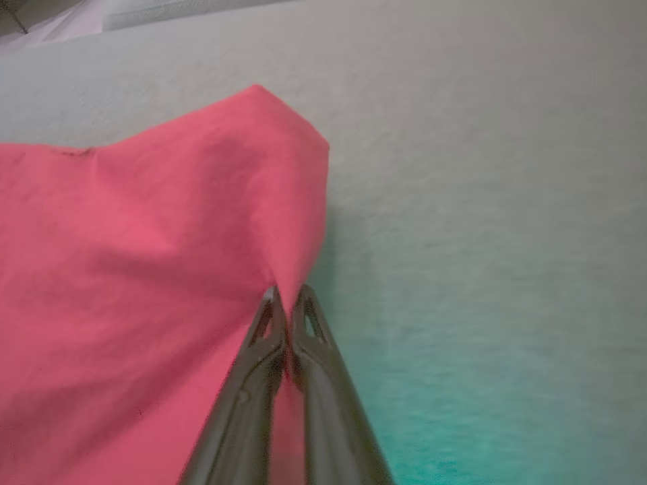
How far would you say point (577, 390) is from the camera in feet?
0.342

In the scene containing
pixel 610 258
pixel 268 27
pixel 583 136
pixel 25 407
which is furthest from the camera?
pixel 268 27

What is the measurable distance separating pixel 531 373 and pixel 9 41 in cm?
238.1

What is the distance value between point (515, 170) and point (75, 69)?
0.332 meters

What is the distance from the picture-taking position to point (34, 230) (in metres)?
0.119

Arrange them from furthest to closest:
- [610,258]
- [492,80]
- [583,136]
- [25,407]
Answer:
1. [492,80]
2. [583,136]
3. [610,258]
4. [25,407]

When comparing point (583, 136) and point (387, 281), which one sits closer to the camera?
point (387, 281)

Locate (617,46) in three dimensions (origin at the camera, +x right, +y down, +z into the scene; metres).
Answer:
(0.160, -0.108, 0.199)

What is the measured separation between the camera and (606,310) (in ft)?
0.381

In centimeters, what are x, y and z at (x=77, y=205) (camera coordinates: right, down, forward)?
(-9.8, -1.5, 12.2)

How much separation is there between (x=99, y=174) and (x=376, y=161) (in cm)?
11.9

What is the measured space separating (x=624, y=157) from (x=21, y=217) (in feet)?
0.826

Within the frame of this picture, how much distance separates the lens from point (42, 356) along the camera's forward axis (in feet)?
0.320

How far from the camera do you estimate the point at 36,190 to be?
12.8cm

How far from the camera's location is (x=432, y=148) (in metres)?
0.159

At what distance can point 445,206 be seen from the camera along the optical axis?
0.465 feet

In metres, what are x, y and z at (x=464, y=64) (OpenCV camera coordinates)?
(0.076, -0.097, 0.196)

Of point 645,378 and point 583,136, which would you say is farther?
point 583,136

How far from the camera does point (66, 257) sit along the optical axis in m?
0.111

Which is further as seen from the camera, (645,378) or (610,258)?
(610,258)

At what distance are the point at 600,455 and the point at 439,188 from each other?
103 mm

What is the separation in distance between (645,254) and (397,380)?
100 millimetres

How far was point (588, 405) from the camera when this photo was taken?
102 mm
